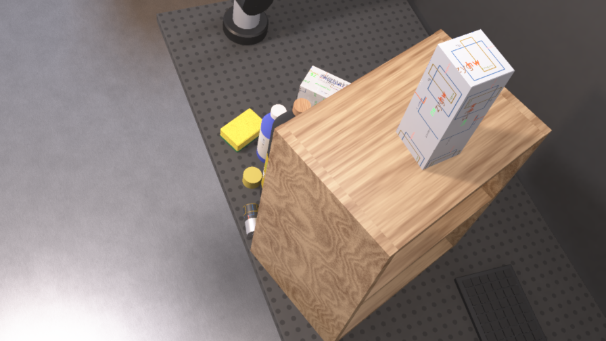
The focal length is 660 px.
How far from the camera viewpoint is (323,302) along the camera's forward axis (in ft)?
3.706

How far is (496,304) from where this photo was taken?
4.267ft

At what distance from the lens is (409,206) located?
90.2cm

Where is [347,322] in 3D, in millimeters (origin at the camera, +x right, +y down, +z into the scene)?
(76, 256, 1105)

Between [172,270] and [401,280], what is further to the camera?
[172,270]

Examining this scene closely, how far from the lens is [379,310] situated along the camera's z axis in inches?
50.22

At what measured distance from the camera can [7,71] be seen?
7.331ft

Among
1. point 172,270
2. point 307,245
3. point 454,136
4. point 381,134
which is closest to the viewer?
point 454,136

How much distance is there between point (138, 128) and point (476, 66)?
1.598 m

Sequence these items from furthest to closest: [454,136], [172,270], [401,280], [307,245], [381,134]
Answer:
[172,270] > [401,280] > [307,245] > [381,134] > [454,136]

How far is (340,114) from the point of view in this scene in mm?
966

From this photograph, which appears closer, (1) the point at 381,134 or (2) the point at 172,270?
(1) the point at 381,134

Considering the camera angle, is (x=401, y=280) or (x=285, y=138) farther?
(x=401, y=280)

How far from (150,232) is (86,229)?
0.189 meters

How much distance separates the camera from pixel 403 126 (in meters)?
0.939

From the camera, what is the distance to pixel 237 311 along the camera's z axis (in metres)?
1.926

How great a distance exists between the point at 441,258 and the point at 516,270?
6.29 inches

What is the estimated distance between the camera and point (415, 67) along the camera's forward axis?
1035mm

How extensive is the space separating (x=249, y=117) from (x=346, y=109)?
1.601 feet

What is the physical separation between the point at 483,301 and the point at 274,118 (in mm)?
551

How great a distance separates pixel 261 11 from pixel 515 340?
885 mm

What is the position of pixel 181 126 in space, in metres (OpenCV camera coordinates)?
(-0.412, -0.150, 2.226)

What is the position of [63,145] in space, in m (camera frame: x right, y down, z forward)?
(-0.775, -0.080, 2.120)
